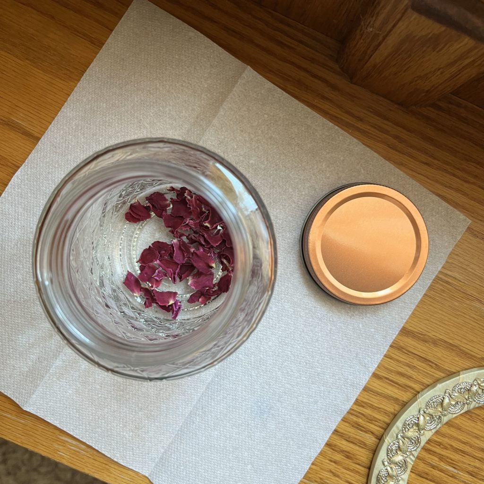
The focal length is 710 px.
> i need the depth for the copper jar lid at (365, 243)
44.5 cm
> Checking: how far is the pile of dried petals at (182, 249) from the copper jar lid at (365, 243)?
11.4 cm
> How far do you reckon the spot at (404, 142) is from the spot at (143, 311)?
19.7 cm
